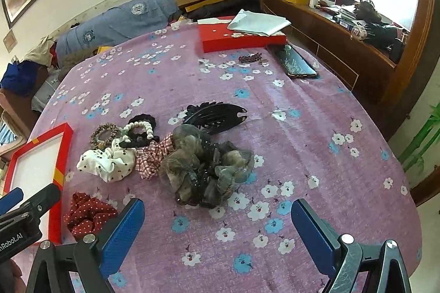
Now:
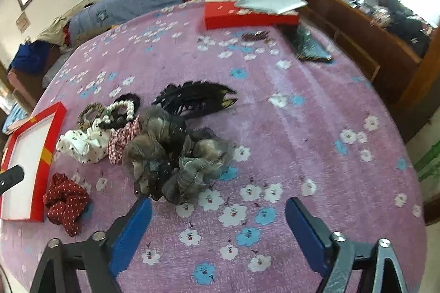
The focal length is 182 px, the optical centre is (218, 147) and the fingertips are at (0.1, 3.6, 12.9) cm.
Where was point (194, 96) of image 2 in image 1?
[214, 116]
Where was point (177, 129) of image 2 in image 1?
[206, 143]
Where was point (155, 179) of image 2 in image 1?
[196, 186]
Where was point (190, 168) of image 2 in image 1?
[227, 173]
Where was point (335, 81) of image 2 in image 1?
[323, 94]
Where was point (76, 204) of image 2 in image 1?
[105, 221]
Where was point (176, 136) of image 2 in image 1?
[206, 150]
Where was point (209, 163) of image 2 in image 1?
[240, 169]
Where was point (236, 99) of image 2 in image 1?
[246, 116]
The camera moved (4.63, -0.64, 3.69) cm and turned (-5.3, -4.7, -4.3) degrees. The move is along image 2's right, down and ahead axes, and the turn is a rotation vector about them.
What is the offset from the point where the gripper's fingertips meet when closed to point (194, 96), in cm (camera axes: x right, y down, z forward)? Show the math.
Same point in image 1: (214, 116)
Lens distortion: small
Without the rotation = (214, 116) rotated by (5.3, 4.7, 4.3) degrees = (232, 99)
Shift in x = 232 - 194 = 38 px
Pixels from centre = 232 - 218 = 14 px
Depth = (focal length * move right - pixels from centre * move ahead) / shift = (182 * 4.63 - 14 * 3.69) / 38 = (842.66 - 51.66) / 38 = 791 / 38 = 20.8 cm
Right of the camera ~ -2.8 cm
Down from the camera ~ -6.0 cm
Offset = (right, down, depth) - fingertips = (-2.8, -6.0, 20.8) - (0.1, 3.6, 12.9) = (-2.9, -9.6, 7.9) cm
Between the fingers? no
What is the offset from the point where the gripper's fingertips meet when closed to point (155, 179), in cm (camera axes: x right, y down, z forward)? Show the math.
Same point in image 1: (196, 186)
Lens distortion: small
Without the rotation = (196, 186) rotated by (5.3, 4.7, 4.3) degrees = (209, 167)
Shift in x = 209 - 155 = 54 px
Pixels from centre = 209 - 218 = -9 px
Depth = (focal length * move right - pixels from centre * move ahead) / shift = (182 * 4.63 - (-9) * 3.69) / 54 = (842.66 - (-33.21)) / 54 = 875.87 / 54 = 16.2 cm
Right of the camera ~ -5.9 cm
Down from the camera ~ 3.0 cm
Offset = (right, down, depth) - fingertips = (-5.9, 3.0, 16.2) - (0.1, 3.6, 12.9) = (-6.0, -0.6, 3.3) cm
Between the fingers? no
